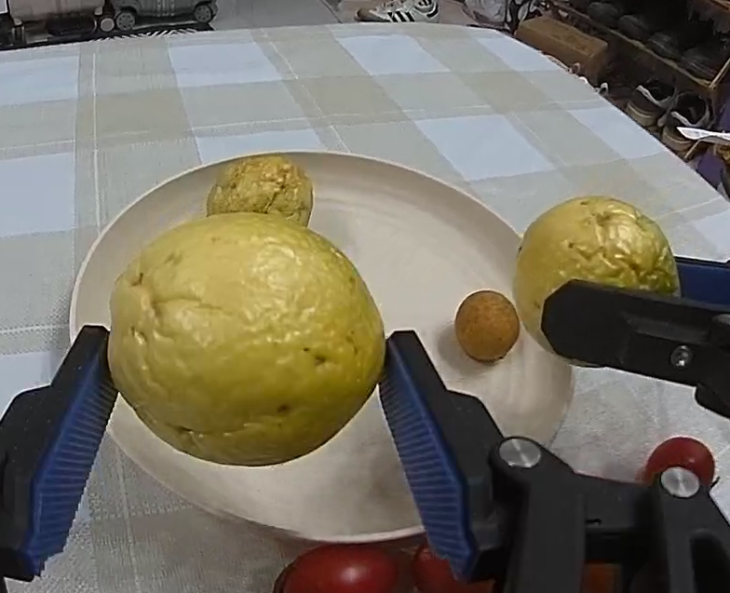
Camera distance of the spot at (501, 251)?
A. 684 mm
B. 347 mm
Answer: B. 347 mm
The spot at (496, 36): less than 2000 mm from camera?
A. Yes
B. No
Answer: A. Yes
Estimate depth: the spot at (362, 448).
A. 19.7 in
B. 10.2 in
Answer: B. 10.2 in
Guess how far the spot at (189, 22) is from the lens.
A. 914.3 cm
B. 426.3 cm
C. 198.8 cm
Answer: C. 198.8 cm
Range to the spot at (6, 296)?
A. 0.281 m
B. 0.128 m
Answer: A. 0.281 m
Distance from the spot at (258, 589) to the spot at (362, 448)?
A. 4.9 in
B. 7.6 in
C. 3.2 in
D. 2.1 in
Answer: C. 3.2 in
